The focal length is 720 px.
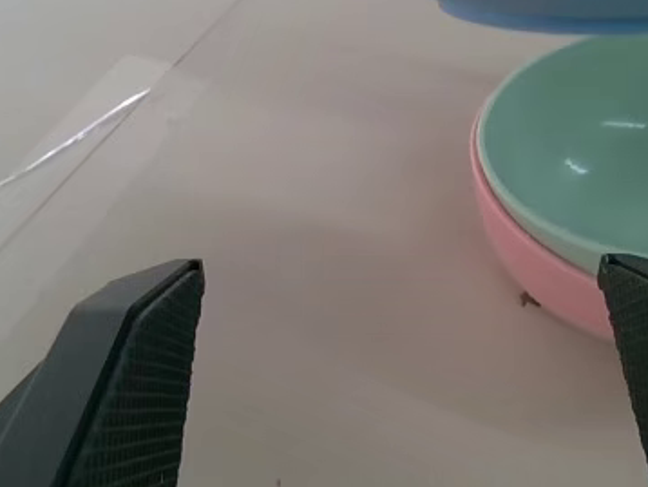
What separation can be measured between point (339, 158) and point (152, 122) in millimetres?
96

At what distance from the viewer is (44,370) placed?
2.77 inches

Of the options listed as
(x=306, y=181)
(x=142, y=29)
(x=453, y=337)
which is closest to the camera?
(x=453, y=337)

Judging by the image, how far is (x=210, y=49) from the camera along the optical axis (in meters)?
0.38

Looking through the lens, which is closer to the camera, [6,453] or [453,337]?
[6,453]

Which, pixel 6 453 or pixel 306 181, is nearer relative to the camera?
pixel 6 453

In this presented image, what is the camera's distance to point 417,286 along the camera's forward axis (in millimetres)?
270

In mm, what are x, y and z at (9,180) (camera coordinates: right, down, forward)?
(-142, -29, 323)

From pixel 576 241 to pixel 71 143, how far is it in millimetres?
237

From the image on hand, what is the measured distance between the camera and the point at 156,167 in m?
0.32

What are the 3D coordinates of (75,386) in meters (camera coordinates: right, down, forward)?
(-0.023, 0.013, 0.068)

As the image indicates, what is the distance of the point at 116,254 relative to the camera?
29.1 cm

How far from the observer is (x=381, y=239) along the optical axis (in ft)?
0.94

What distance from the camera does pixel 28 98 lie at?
0.36 m

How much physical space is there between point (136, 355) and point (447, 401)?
0.18 m

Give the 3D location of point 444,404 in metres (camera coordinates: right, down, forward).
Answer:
(0.040, 0.054, 0.239)

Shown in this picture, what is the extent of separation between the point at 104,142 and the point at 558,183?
0.21m

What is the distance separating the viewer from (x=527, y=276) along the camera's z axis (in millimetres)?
236

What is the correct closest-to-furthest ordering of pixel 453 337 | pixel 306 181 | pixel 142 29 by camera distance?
pixel 453 337, pixel 306 181, pixel 142 29

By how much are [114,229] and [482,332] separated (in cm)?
15.5

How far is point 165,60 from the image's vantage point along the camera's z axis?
37.9 cm

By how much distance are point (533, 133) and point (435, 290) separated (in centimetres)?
7.1

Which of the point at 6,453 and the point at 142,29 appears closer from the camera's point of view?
the point at 6,453
